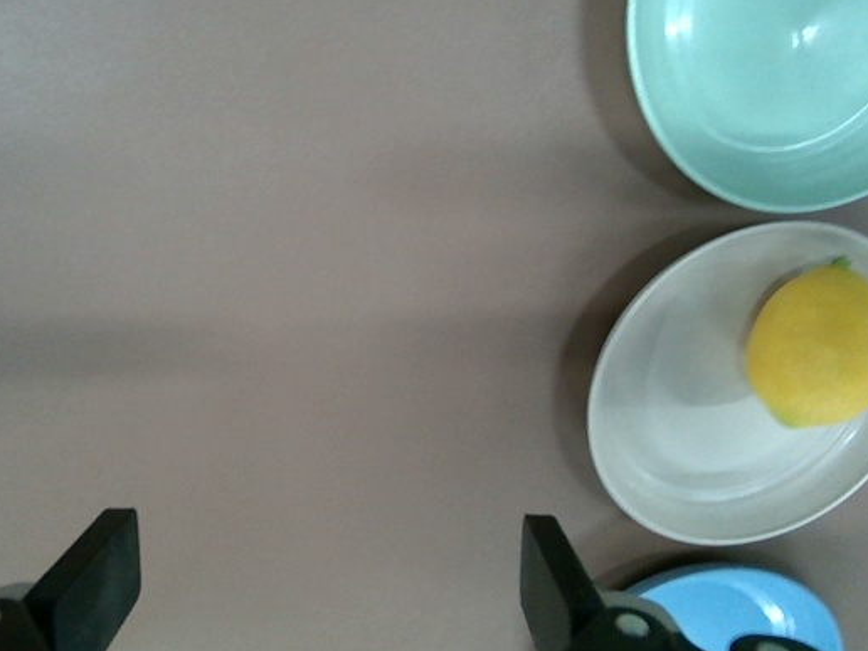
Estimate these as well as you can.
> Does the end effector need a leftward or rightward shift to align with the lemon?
The lemon lies to the gripper's right.
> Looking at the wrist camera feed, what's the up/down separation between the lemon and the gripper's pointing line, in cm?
To line the gripper up with the lemon in its own frame, it must move 2.8 centimeters up.
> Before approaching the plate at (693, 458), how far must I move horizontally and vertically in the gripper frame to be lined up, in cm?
The in-plane displacement from the gripper axis to the plate at (693, 458) amounts to 20.7 centimeters right and 5.6 centimeters down.
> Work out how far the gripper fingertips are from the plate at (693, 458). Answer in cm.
The straight-line distance between the gripper tips and the plate at (693, 458) is 31.3 centimeters.
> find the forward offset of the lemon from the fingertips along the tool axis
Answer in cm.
Looking down the gripper's axis, the fingertips are behind the lemon by 15.7 centimeters.
